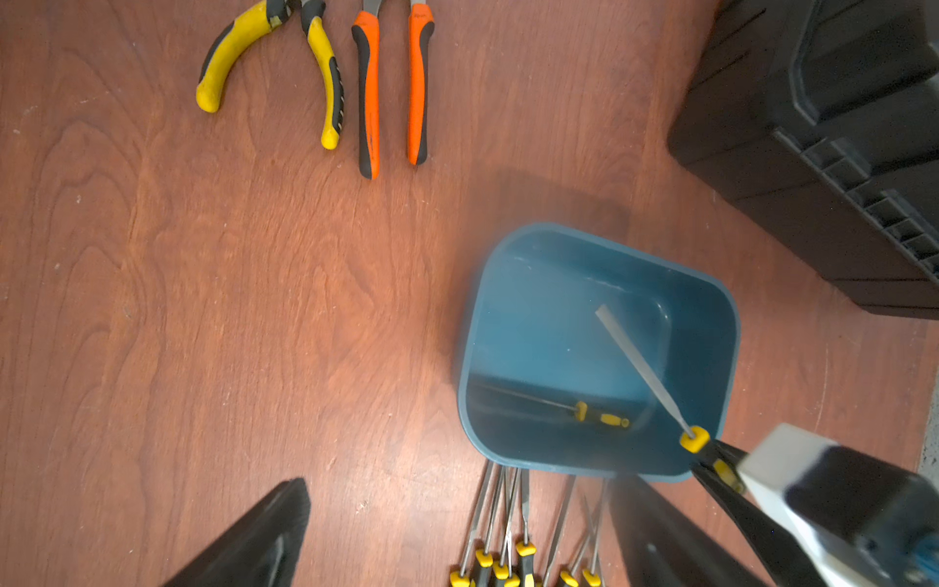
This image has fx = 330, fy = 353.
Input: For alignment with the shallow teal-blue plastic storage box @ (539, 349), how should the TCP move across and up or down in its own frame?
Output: right 7.2 cm, down 9.2 cm
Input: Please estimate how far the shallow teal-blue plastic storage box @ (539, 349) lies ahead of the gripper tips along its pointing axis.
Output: 19.4 cm
